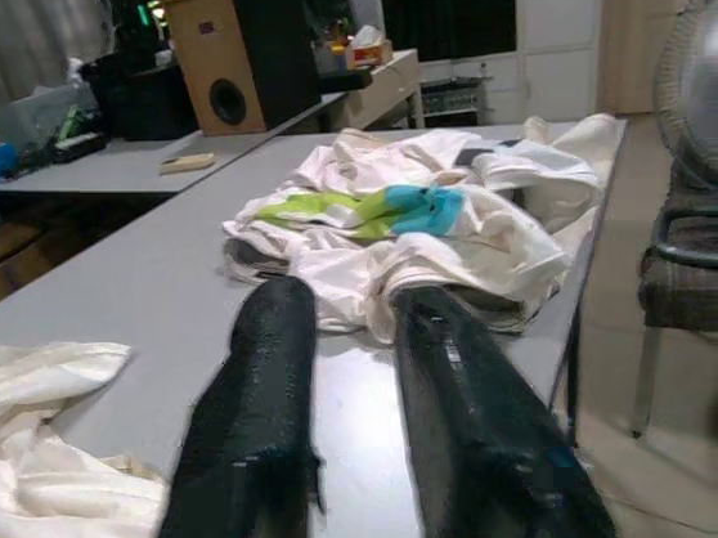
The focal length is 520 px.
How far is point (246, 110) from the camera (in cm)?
122.5
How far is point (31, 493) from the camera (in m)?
0.336
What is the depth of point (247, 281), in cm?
62.3
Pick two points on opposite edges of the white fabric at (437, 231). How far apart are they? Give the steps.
Actual size ~ 38.4 cm
Edge pixels: (246, 244), (590, 222)
Apparent size = sqrt((590 - 246)**2 + (244 - 222)**2) = 345 px
